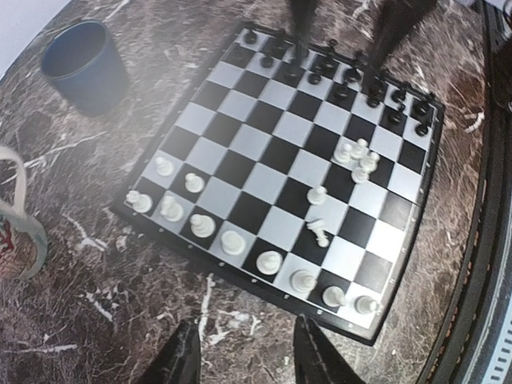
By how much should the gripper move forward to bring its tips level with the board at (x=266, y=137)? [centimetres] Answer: Roughly 22.2 cm.
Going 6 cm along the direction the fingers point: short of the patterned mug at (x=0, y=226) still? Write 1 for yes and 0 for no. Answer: 1
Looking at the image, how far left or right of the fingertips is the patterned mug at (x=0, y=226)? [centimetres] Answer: About 21.4 cm left, I think.
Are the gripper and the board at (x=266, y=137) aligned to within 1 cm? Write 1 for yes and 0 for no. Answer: 0
